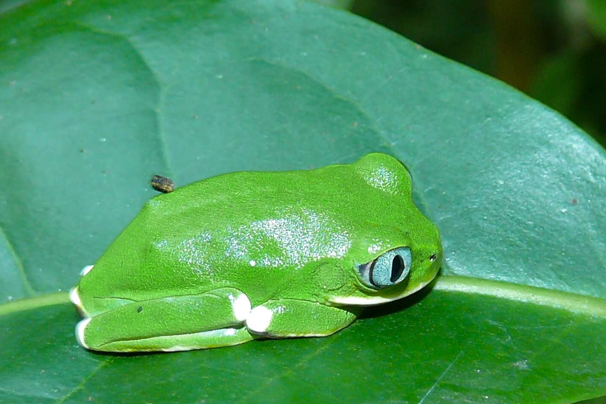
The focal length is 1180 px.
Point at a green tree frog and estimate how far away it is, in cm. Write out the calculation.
Pixel: (259, 258)
Endpoints: (73, 302), (426, 218)
Size in pixels = sqrt((426 - 73)**2 + (302 - 218)**2) = 363 px
Real size ~ 5.0 cm
Distance from the camera = focal length * real size / size in pixels = 1180 * 5.0 / 363 = 16.3 cm
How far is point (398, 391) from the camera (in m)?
0.14
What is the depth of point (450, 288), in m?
0.16
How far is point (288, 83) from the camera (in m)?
0.17
